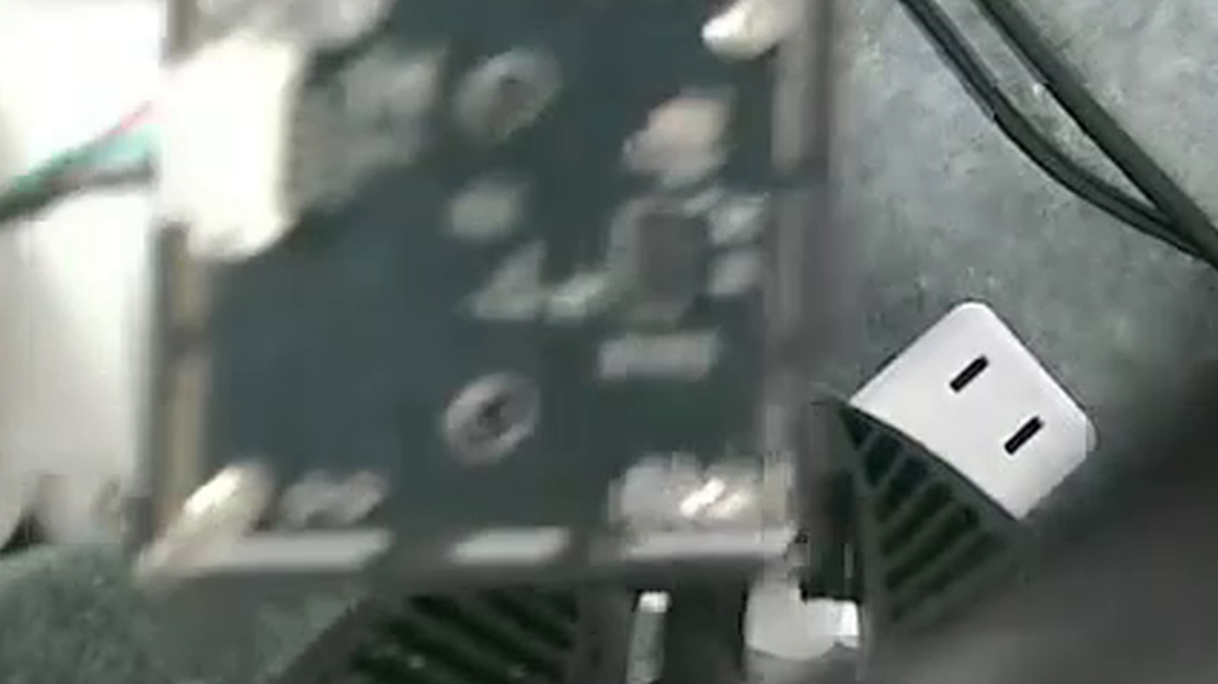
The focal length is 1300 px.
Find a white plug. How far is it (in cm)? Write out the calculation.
Location: (966, 392)
Opposite edges: (911, 345), (1053, 487)
Span in pixels = sqrt((1053 - 911)^2 + (487 - 345)^2) = 201 px
True span ≈ 3.1 cm
Depth = focal length * true span / span in pixels = 1300 * 3.1 / 201 = 20.0 cm
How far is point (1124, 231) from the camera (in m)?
0.22
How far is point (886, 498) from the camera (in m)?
0.11
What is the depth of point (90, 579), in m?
0.21
